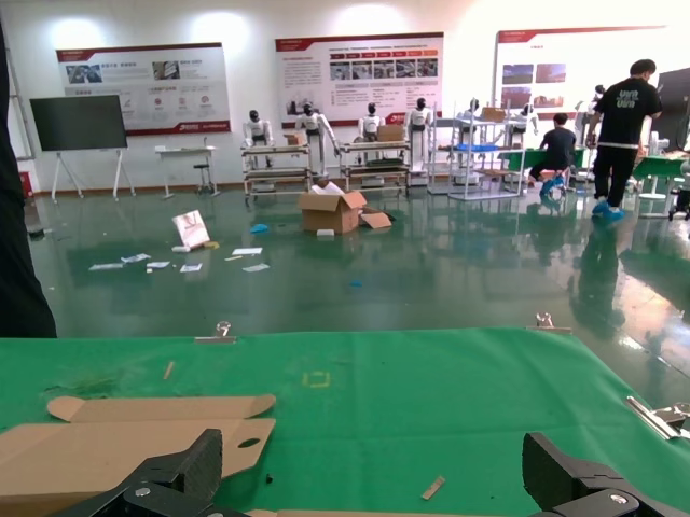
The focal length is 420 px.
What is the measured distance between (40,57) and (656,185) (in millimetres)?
8787

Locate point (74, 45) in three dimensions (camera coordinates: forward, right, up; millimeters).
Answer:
(5851, -3816, 3023)

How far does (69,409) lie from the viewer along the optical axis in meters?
0.564

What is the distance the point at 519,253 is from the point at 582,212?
1993 mm

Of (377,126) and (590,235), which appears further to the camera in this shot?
(377,126)

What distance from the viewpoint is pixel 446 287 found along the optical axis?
3096 millimetres

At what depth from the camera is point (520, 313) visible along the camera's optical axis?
265.8 cm

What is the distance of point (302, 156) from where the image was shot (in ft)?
20.936

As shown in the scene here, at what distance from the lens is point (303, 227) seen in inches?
186.74

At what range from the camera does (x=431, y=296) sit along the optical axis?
2933 mm

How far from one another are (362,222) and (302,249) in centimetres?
105.1

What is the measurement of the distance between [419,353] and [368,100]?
600.4 centimetres

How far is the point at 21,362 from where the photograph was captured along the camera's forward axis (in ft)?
2.316

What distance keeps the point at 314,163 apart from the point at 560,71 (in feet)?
12.197

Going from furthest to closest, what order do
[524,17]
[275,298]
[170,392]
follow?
[524,17], [275,298], [170,392]

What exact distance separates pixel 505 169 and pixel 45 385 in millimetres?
6101

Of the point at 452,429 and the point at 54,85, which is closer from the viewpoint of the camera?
the point at 452,429

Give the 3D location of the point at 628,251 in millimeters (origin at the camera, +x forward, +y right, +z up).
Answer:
(3743, 2511, 87)

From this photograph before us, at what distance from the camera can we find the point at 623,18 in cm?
570.8

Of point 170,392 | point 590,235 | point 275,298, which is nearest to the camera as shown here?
point 170,392

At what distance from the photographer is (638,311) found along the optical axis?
8.695ft

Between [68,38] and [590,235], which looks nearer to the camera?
[590,235]

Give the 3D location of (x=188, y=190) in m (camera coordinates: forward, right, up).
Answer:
(6.652, -2.512, 1.124)
